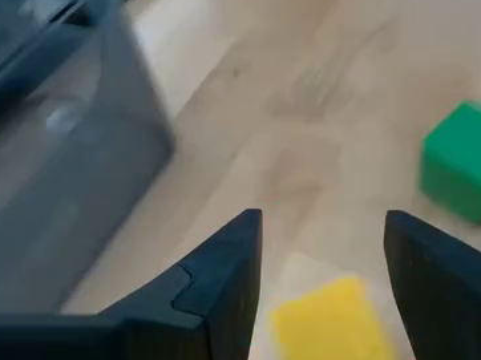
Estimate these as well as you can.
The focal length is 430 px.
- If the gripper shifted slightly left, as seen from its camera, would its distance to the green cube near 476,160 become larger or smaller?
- larger
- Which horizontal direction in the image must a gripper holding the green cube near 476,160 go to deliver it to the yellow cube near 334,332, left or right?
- left
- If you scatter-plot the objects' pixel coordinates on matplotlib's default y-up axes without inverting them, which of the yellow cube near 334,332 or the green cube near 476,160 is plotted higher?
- the yellow cube
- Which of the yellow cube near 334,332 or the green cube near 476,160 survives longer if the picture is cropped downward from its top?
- the yellow cube
